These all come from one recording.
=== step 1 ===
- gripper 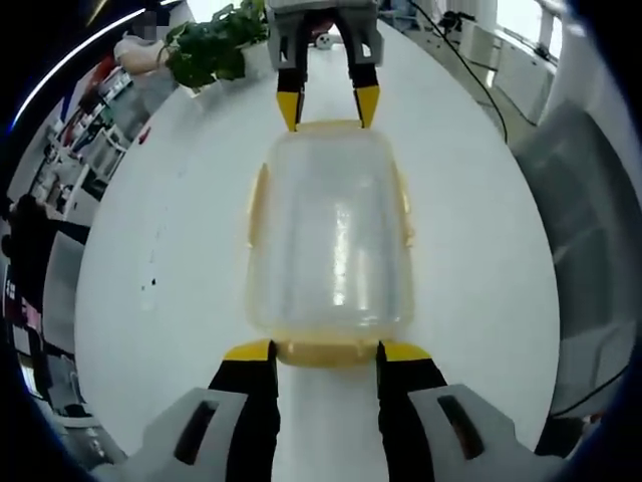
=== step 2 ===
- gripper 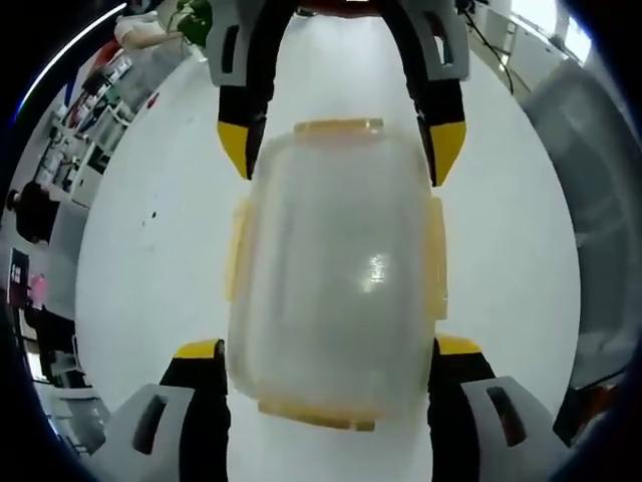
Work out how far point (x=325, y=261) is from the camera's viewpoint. around 13.8 cm
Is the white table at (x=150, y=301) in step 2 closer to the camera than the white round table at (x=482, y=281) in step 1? no
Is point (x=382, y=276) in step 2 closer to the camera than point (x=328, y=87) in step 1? yes
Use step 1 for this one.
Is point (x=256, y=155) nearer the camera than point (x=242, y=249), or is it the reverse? point (x=242, y=249)
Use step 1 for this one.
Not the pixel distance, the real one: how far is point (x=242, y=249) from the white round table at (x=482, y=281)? around 28.3 cm
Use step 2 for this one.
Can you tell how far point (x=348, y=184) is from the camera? around 15.3 cm
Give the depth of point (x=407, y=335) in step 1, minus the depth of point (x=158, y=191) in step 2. -8.8 cm
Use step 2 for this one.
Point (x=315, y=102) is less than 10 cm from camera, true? no
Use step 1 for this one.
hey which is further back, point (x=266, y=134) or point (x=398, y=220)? point (x=266, y=134)
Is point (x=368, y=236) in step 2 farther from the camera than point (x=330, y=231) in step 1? no
